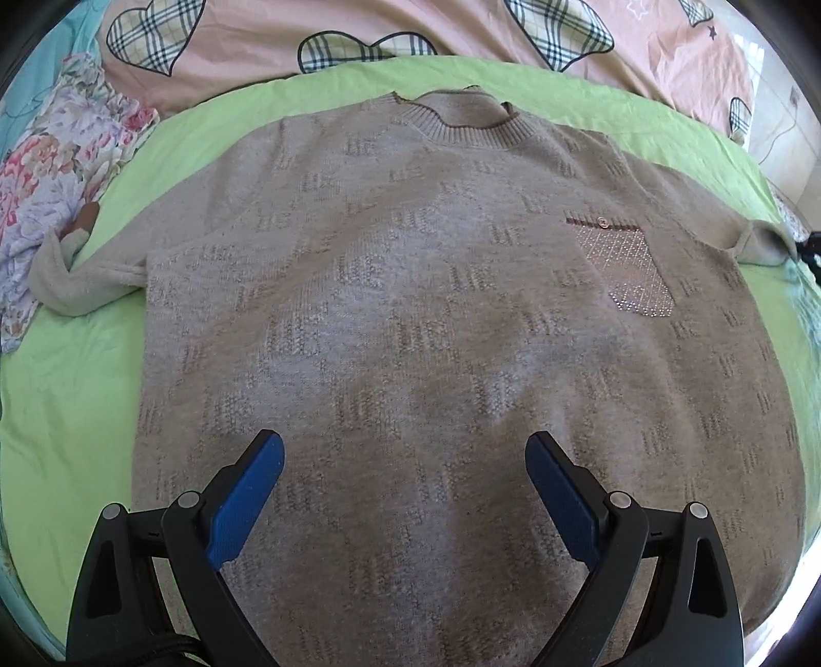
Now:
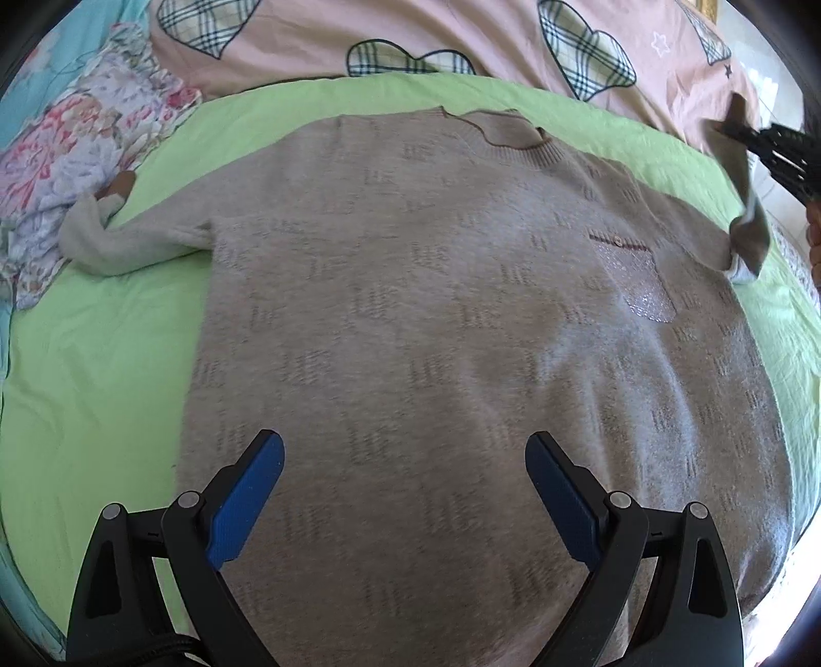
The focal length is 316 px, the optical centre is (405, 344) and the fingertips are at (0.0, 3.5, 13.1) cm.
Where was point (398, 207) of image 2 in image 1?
[338, 212]
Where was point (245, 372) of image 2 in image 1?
[177, 418]
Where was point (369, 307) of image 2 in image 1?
[286, 342]
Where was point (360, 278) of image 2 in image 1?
[280, 307]
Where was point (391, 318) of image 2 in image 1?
[312, 352]
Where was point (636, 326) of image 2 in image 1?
[623, 329]
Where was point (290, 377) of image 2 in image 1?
[209, 427]
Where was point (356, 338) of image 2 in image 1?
[273, 380]
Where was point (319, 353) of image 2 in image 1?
[236, 399]
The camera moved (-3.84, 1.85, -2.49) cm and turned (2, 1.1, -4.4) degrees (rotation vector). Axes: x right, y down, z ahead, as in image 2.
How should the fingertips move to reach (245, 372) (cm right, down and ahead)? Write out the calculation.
Same point in image 1: (177, 418)
Lens distortion: too large to triangulate
Depth ~ 14.8 cm
Right of the camera ~ -8.3 cm
Down from the camera ~ 1.4 cm
Offset = (right, down, depth) - fingertips = (-8.3, 1.4, 14.8) - (0.0, 3.5, 13.1) = (-8.3, -2.1, 1.7) cm
Would the fingertips close on that exact spot? no
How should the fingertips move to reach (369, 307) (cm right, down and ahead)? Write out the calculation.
Same point in image 1: (286, 342)
Lens distortion: small
Without the rotation = (286, 342) rotated by (-2, -1.1, 4.4) degrees = (279, 344)
Disparity in x = 279 - 369 = -90 px
Pixels from centre = 279 - 405 = -126 px
Depth = (focal length * move right - pixels from centre * move ahead) / disparity = (316 * (-3.84) - (-126) * (-2.49)) / (-90) = (-1213.44 - 313.74) / (-90) = -1527.18 / (-90) = 17.0 cm
Right of the camera = (x - centre x) * depth / focal length = (369 - 405) * 17.0 / 316 = -1.9 cm
Down from the camera = (y - centre y) * depth / focal length = (307 - 344) * 17.0 / 316 = -2.0 cm
Offset = (right, down, depth) - fingertips = (-1.9, -2.0, 17.0) - (0.0, 3.5, 13.1) = (-1.9, -5.5, 3.9) cm
Would the fingertips close on that exact spot? no
